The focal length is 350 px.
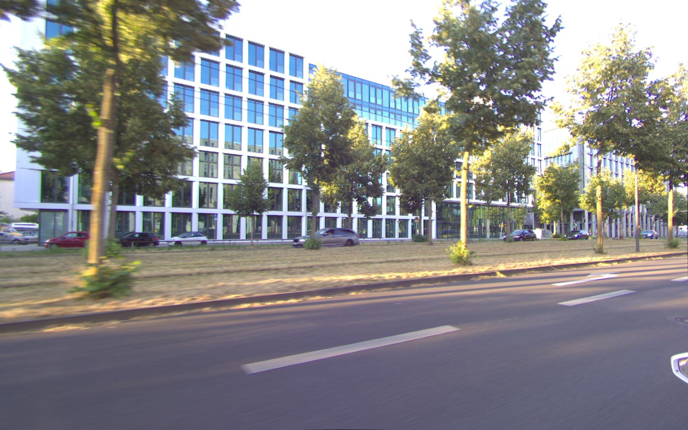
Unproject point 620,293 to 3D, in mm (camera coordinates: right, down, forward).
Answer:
(5952, 1588, 7662)

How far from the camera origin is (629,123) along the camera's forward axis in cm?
1709

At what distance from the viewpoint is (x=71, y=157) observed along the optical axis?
1596 cm

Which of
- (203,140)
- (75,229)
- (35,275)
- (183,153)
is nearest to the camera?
(35,275)

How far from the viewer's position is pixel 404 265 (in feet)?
36.1

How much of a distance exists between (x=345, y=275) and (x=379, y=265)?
3076mm

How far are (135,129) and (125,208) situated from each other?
24812mm

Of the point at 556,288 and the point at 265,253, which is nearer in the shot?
the point at 556,288

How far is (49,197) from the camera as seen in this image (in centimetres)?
3275

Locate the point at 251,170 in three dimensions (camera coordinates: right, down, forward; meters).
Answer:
(-7.89, -3.75, 29.25)

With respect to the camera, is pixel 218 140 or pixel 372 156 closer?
pixel 372 156

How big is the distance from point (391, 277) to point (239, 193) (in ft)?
80.8

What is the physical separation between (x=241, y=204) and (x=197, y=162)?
44.1 feet

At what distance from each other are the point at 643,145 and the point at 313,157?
1588cm

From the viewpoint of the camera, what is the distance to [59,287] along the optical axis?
7.43 m

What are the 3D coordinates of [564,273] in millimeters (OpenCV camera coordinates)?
(6499, 1605, 10546)

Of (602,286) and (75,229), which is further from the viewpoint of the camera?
(75,229)

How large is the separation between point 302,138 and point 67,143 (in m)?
10.8

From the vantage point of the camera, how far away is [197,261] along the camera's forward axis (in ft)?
42.8

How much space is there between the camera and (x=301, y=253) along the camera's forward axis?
54.4ft

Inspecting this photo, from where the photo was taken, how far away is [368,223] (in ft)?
172

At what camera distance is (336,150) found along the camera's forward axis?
2142 centimetres

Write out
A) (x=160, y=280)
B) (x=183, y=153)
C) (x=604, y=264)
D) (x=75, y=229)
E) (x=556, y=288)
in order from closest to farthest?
(x=556, y=288), (x=160, y=280), (x=604, y=264), (x=183, y=153), (x=75, y=229)
